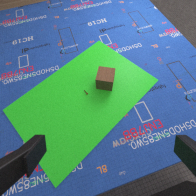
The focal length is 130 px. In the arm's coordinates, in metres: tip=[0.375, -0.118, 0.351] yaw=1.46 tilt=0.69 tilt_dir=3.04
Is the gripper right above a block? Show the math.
Block: at (105, 78)
Going straight down, the gripper lands at: (105, 155)
Offset right in the image ≈ 0.004 m
Offset up in the image ≈ 0.218 m
Image right, in the arm's axes = (cos(yaw), sin(yaw)) = (cos(1.46), sin(1.46)) = (0.111, 0.994)
Image up, in the arm's axes = (-sin(yaw), cos(yaw)) = (-0.994, 0.111)
Move = offset right × image right + offset up × image up = 0.004 × (0.111, 0.994) + 0.218 × (-0.994, 0.111) = (-0.216, 0.028) m
Goal = tip + move = (0.375, -0.118) + (-0.216, 0.028) = (0.159, -0.090) m
Distance to move = √((-0.216)² + 0.028²) = 0.218 m
Lined up (within 0.02 m)? 0.218 ≥ 0.02, so no
